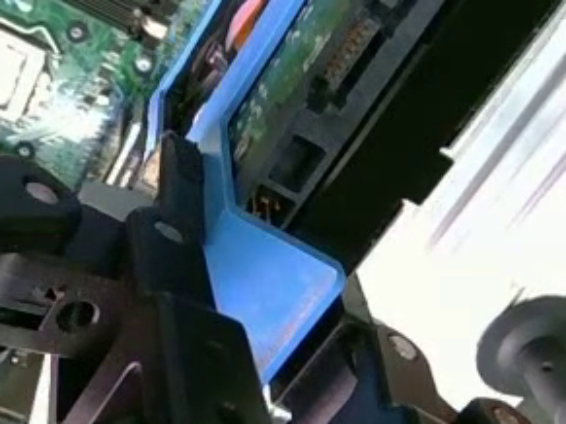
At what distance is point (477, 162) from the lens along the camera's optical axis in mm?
487

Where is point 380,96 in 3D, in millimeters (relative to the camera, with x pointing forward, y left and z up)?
(124, -15, 18)

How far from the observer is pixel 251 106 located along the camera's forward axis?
152 mm

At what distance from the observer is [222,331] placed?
93 millimetres

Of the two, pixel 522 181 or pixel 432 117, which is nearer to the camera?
pixel 432 117

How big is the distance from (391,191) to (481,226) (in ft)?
1.284

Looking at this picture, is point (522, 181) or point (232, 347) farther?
point (522, 181)

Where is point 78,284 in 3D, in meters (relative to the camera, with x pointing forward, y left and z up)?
(0.103, 0.028, -0.010)

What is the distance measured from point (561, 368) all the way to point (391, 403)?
443 millimetres

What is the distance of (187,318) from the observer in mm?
91

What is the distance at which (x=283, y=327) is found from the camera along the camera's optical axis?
0.434ft

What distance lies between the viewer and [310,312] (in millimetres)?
131

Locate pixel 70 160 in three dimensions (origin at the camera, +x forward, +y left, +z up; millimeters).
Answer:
(434, 122, 30)

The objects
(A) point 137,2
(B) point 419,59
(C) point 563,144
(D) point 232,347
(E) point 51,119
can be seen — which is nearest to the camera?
(D) point 232,347

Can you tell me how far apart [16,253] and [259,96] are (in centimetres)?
6.7

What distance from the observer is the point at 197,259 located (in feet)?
0.372

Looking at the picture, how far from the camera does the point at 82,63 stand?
0.410m

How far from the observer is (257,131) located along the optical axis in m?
0.142

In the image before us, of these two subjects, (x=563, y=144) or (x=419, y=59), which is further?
(x=563, y=144)

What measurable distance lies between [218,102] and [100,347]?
7.3cm

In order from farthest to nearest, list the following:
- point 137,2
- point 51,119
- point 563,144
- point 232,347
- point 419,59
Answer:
point 563,144, point 51,119, point 137,2, point 419,59, point 232,347

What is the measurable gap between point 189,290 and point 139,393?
2.0 cm
